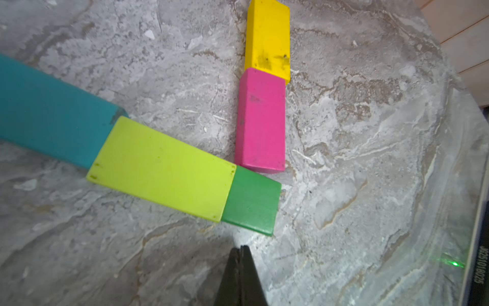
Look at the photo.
Hey, how wide's the small matte green cube at (251, 205)? [inches] A rough figure will do. Say it as you would aloud.
One inch.
Distance of the small matte green cube at (251, 205) from the lens? [inches] A rough figure will do. Say it as you would aloud.
Four inches.
